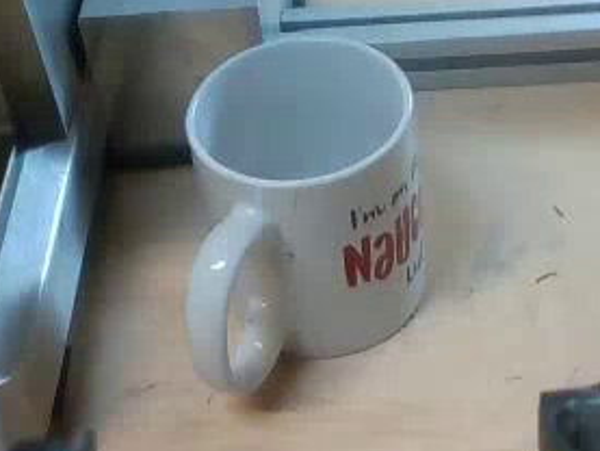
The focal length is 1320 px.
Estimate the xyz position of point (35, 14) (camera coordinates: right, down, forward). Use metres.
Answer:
(-0.102, -0.081, 0.508)

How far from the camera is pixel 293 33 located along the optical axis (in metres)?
0.60

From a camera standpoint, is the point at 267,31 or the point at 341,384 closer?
the point at 341,384

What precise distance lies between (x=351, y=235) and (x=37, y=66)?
14.7cm

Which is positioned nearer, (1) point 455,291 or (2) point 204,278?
(2) point 204,278

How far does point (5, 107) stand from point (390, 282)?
0.17 m

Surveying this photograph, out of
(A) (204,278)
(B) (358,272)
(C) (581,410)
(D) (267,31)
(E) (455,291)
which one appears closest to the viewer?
(C) (581,410)

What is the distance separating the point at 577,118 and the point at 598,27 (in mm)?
41

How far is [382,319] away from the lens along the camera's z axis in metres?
0.50

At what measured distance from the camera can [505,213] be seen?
550 mm

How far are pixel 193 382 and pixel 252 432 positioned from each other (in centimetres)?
3.4

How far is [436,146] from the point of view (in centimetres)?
58.4

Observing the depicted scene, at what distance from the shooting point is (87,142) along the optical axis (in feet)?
1.81

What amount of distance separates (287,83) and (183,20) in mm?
68

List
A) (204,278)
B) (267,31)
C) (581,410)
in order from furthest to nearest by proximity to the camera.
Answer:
(267,31)
(204,278)
(581,410)

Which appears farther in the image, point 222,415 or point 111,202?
point 111,202

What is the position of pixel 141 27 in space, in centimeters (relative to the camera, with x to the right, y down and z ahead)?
(-6.6, -8.3, 54.8)

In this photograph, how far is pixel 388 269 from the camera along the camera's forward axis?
483 millimetres

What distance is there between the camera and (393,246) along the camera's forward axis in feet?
1.57

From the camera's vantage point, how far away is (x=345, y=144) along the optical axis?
51.6 cm

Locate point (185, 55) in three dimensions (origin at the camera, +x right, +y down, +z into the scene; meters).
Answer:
(-0.049, -0.072, 0.557)

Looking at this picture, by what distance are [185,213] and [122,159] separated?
4.6 centimetres

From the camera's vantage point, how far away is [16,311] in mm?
471
